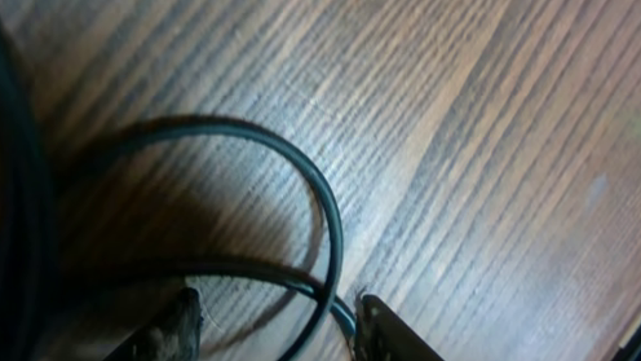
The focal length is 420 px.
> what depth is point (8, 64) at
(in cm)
6.5 centimeters
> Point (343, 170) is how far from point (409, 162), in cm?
2.1 centimeters
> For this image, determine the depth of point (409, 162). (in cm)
11.8 centimeters
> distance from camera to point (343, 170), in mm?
108 millimeters
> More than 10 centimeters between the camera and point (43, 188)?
No
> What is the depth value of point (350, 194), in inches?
4.4 inches
